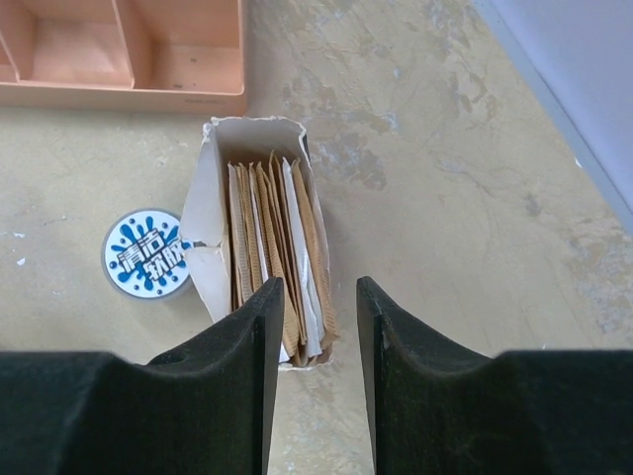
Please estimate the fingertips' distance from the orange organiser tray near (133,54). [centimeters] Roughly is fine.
25 cm
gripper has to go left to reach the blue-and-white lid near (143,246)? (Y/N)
Y
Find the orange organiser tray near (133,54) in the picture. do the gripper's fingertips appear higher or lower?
lower
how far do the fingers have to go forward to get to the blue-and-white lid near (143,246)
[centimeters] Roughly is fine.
8 cm
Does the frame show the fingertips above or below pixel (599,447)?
above
